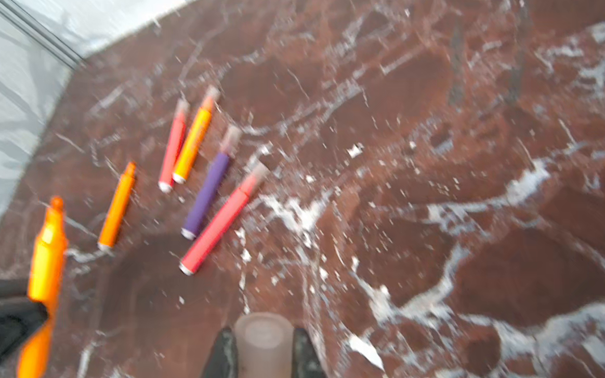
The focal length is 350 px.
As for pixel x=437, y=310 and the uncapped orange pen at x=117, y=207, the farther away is the uncapped orange pen at x=117, y=207.
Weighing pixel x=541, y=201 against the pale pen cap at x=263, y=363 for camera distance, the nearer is the pale pen cap at x=263, y=363.
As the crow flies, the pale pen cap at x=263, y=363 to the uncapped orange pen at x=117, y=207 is 44.3 cm.
